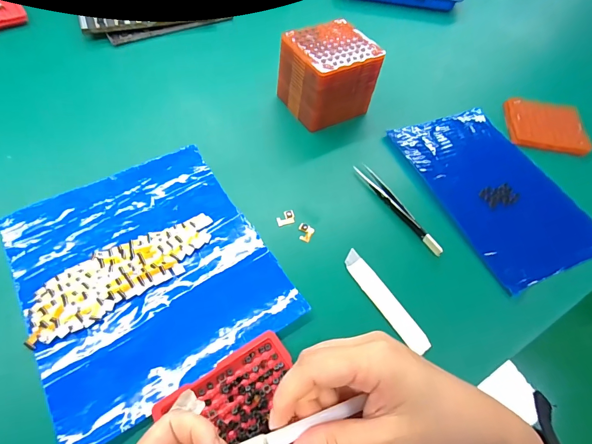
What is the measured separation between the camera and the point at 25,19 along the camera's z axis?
1.660 feet

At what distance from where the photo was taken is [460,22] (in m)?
0.623

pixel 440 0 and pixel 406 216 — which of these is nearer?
pixel 406 216

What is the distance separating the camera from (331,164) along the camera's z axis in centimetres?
40.3

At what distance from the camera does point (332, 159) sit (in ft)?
1.337

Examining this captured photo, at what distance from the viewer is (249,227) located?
1.148 feet

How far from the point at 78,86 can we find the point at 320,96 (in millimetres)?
318

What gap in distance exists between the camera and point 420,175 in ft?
1.324

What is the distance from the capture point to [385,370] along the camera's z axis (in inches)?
7.49

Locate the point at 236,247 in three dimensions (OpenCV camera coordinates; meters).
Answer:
(-0.055, 0.024, 0.338)

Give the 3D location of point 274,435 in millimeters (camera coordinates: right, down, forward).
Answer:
(-12, 113, 193)

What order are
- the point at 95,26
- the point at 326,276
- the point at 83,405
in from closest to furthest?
1. the point at 83,405
2. the point at 326,276
3. the point at 95,26

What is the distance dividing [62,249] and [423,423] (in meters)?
0.317

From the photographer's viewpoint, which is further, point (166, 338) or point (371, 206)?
point (371, 206)

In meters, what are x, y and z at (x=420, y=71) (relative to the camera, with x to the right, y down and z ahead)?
(0.189, -0.228, 0.555)

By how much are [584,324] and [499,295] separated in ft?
4.293

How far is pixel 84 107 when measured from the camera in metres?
0.457

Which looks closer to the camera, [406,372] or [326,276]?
[406,372]

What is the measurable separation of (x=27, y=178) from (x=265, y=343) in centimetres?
29.9

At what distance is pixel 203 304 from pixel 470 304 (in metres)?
0.237

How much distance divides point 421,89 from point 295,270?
364mm

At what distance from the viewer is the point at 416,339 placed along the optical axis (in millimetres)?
300

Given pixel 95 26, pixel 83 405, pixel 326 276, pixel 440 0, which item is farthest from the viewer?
pixel 440 0
